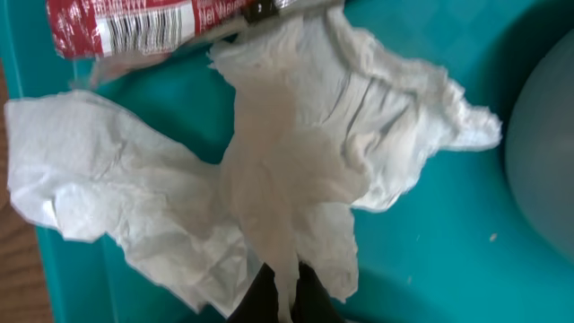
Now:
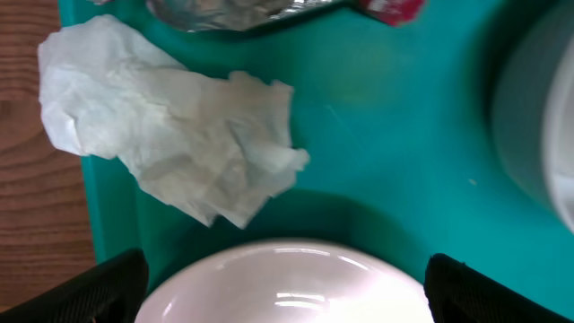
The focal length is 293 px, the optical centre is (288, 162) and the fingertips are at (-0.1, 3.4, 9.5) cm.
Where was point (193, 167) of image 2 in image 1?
[188, 250]
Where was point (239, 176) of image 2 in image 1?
[238, 267]
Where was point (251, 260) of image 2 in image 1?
out of view
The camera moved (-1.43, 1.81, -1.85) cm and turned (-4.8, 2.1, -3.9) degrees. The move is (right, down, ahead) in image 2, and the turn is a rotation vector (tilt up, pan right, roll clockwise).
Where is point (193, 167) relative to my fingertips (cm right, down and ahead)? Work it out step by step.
Match in image 1: (188, 250)
Lens distortion: small
With the camera's turn undone = (188, 250) rotated by (4.8, -2.1, 3.9) degrees = (173, 218)
Parallax in y = 218 - 167 = 51 px
Pixels from centre = 218 - 162 = 56 px
Depth = (focal length * move down - pixels from centre * move ahead) / parallax = (293 * 1.81 - 56 * (-1.85)) / 51 = (530.33 - (-103.6)) / 51 = 633.93 / 51 = 12.4 cm
Right of the camera = (x - centre x) * depth / focal length = (193 - 288) * 12.4 / 293 = -4.0 cm
Down from the camera = (y - centre y) * depth / focal length = (167 - 162) * 12.4 / 293 = 0.2 cm
Offset = (right, down, depth) - fingertips = (-4.0, 0.2, 12.4) - (-0.1, 3.4, 9.5) = (-3.9, -3.2, 2.9) cm
Is that point where the fingertips would close? no
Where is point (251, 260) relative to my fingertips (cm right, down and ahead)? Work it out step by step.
Match in image 1: out of view, so can't triangulate
Depth: about 13.5 cm
Right of the camera = (x - centre x) * depth / focal length = (251 - 288) * 13.5 / 293 = -1.7 cm
Down from the camera = (y - centre y) * depth / focal length = (260 - 162) * 13.5 / 293 = 4.5 cm
Offset = (right, down, depth) - fingertips = (-1.7, 4.5, 13.5) - (-0.1, 3.4, 9.5) = (-1.6, 1.1, 4.0) cm
Is that point where the fingertips would close? no
